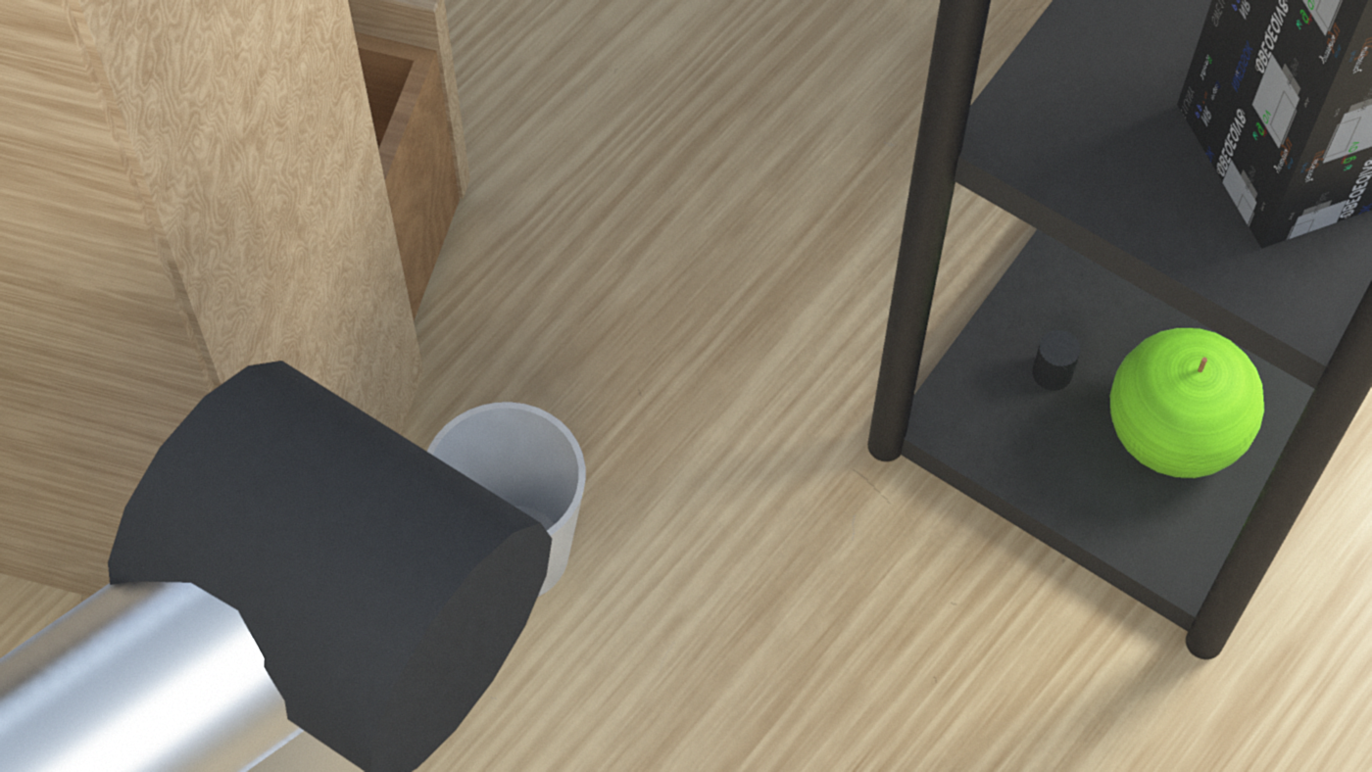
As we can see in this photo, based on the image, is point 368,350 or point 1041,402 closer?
point 368,350

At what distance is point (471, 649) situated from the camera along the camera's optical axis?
68.1 centimetres

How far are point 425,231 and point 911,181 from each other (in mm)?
304

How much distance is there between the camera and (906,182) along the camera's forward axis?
1201mm

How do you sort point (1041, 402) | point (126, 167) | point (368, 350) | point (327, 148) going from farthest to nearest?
point (1041, 402), point (368, 350), point (327, 148), point (126, 167)

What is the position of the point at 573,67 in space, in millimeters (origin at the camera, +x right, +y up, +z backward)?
(-59, 167, -1233)

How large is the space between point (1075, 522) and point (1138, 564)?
1.36 inches

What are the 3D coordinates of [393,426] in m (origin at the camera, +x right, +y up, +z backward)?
(-0.139, -0.019, -1.116)

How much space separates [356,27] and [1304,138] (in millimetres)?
455

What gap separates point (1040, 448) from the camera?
3.648ft

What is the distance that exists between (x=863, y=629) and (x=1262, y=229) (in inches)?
12.03

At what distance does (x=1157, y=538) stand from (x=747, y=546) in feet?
0.626

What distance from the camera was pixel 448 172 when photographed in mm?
1151

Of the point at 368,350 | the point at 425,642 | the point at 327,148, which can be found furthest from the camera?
the point at 368,350

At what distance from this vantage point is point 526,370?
3.773ft

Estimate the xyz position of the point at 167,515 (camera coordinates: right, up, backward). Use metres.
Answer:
(-0.145, -0.036, -0.656)

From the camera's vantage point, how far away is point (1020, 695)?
1.073 meters

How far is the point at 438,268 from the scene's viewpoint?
117.6cm

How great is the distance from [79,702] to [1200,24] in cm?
51.7

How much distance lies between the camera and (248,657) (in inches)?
25.68

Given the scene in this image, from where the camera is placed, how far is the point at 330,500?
652 mm
